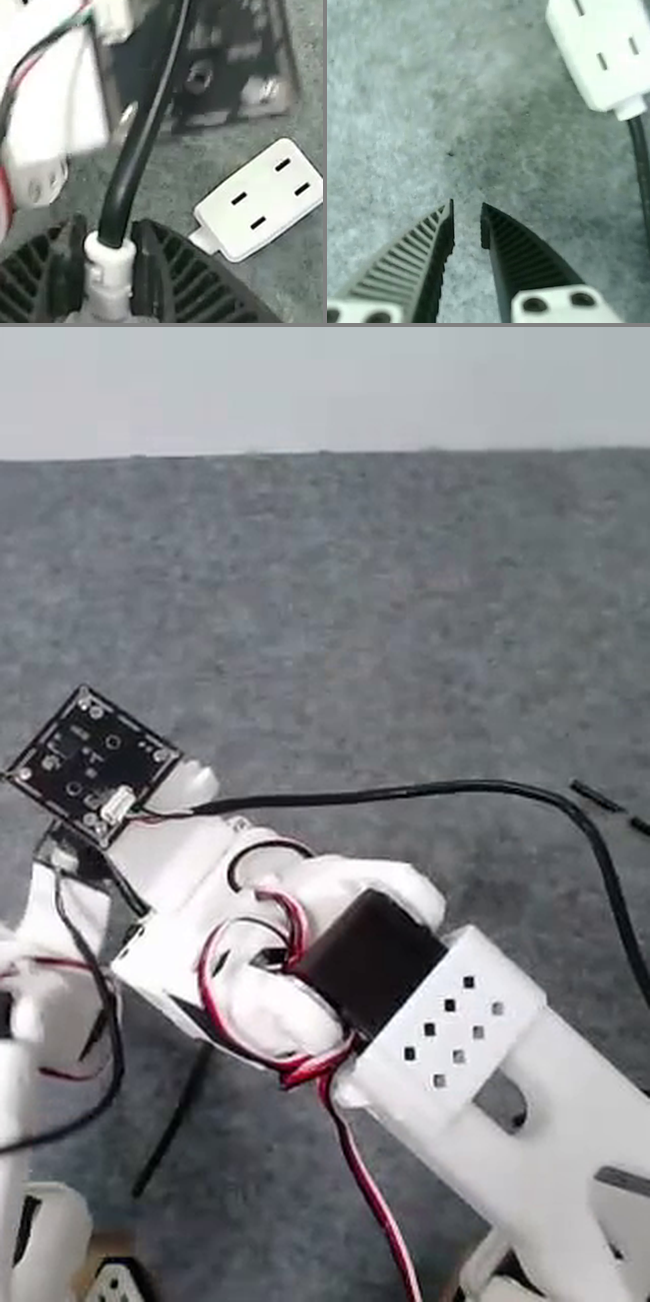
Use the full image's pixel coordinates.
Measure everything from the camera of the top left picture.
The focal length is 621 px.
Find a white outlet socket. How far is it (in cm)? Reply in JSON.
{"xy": [265, 200], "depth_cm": 24.5}
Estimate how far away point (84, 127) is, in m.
0.123
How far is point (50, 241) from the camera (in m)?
0.116
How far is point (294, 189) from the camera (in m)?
0.245
